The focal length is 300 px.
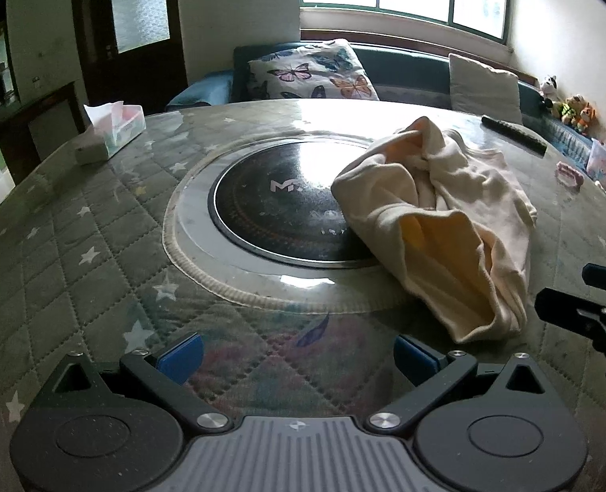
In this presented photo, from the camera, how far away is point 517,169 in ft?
1.22

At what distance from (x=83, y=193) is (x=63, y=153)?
11.28 inches

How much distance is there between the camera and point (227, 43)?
5.174 feet

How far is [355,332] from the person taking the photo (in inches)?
7.04

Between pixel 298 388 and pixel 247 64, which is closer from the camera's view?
pixel 298 388

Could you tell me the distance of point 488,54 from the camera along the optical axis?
1985 millimetres

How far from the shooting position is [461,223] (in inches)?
7.54

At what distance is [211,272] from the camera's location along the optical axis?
0.22m

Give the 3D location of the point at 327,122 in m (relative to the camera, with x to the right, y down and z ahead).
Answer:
(0.041, -0.205, 0.457)

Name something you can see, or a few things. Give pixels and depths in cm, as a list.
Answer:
- tissue box (111, 133): 37.7 cm
- crumpled cream garment (448, 219): 19.2 cm
- table (78, 262): 22.2 cm
- black remote (513, 134): 49.3 cm
- black hotplate (273, 206): 28.5 cm

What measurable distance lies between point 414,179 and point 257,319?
20.9cm

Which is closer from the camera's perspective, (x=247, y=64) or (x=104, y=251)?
(x=104, y=251)

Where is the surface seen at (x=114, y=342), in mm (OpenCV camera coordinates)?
(-130, 65, 166)

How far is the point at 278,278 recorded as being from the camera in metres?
0.22

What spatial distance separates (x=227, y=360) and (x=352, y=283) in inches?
3.99

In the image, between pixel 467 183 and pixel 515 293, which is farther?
pixel 467 183

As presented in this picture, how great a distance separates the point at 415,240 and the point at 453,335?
0.08 m

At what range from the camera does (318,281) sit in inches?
8.35
